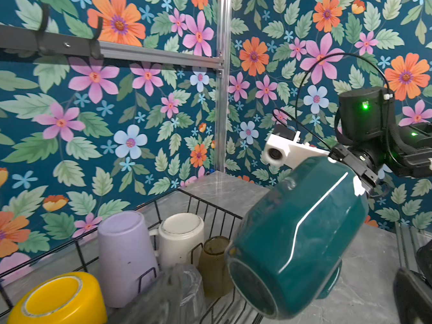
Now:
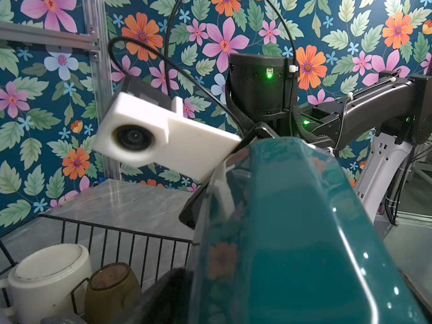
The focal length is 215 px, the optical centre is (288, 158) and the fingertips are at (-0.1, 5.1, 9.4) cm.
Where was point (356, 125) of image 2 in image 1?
out of view
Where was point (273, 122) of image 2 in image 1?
[372, 139]
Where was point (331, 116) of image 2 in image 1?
out of view
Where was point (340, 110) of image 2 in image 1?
out of view
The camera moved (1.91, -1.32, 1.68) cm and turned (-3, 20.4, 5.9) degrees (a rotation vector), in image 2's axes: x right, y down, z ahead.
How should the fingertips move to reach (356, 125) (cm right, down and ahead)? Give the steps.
Match in image 1: out of view, so can't triangulate
Depth ≈ 31.2 cm
Right of the camera ≈ 9.8 cm
Down from the camera ≈ -4.4 cm
From the fingertips = (right, down, depth) - fingertips = (9.8, -4.4, 31.2) - (-0.1, 5.1, 9.4) = (9.9, -9.5, 21.8) cm
Between the fingers? no
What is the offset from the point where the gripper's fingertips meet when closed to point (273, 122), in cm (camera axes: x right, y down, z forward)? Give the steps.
Match in image 1: (372, 139)
Lens distortion: small, but non-square pixels can throw off triangulation
Depth ≈ 25.4 cm
Right of the camera ≈ -1.8 cm
Down from the camera ≈ -4.0 cm
From the fingertips = (right, down, depth) - fingertips = (-1.8, -4.0, 25.4) - (-0.1, 5.1, 9.4) = (-1.7, -9.1, 16.0) cm
Between the fingers? no
